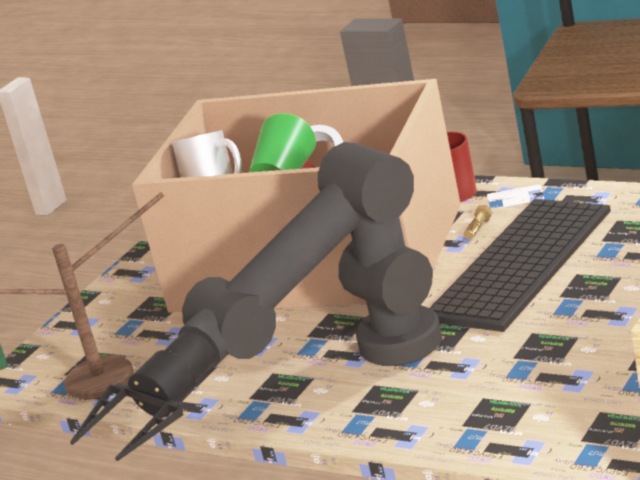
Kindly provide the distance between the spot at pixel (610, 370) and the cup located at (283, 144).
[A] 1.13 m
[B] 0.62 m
B
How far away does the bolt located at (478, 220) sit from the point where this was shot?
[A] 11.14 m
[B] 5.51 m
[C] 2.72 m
C
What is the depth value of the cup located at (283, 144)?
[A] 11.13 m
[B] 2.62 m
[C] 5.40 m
B
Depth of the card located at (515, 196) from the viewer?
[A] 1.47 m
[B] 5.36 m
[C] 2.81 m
C
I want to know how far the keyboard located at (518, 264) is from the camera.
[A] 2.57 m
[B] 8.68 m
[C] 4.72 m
A
